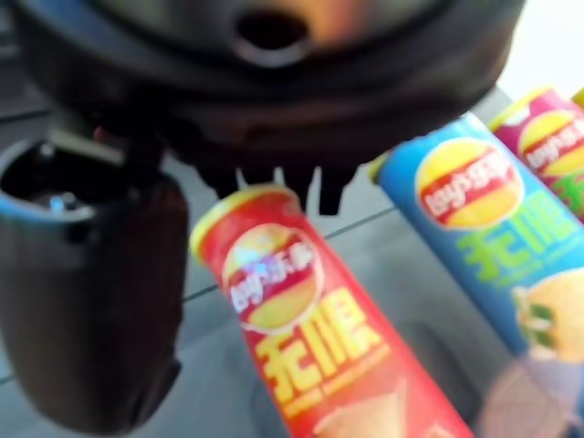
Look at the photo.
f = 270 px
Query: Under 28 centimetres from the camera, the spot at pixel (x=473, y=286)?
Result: yes
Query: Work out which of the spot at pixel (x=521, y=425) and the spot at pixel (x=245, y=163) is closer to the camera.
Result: spot at pixel (x=245, y=163)
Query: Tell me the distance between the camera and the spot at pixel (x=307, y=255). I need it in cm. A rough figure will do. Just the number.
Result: 12
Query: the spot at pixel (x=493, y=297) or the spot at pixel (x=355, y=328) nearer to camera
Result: spot at pixel (x=355, y=328)
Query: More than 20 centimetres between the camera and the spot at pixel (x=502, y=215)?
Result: no
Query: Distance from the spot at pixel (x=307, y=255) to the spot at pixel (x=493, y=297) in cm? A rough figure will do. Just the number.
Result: 10
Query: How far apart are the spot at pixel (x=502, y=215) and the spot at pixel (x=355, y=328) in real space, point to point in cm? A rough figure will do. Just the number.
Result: 10
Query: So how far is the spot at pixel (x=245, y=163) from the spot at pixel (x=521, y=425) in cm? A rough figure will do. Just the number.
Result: 17
